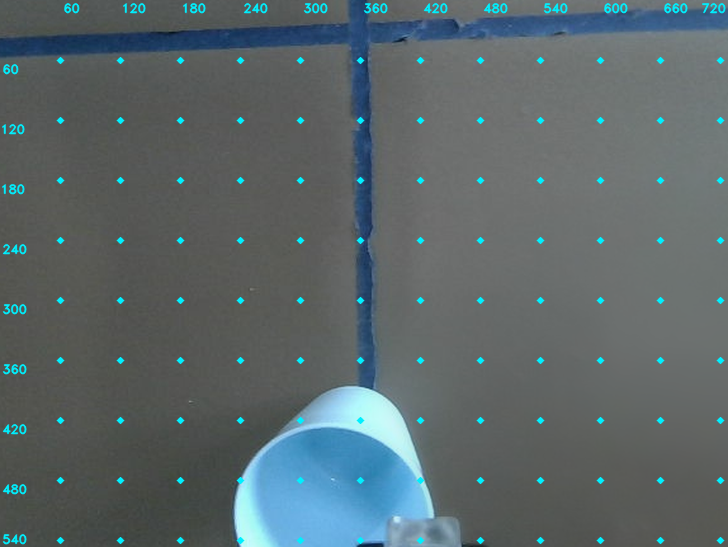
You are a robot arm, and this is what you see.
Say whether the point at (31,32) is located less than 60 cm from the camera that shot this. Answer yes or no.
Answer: yes
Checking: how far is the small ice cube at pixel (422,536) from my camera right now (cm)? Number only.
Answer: 14.9
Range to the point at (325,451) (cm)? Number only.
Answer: 30.7
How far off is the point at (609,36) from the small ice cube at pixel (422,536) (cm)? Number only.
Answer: 24.5
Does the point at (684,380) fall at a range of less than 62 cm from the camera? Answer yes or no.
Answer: yes
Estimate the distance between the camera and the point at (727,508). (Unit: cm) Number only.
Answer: 29.9
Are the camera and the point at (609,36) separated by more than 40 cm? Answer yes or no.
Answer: no
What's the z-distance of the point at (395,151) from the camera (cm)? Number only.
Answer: 29.2
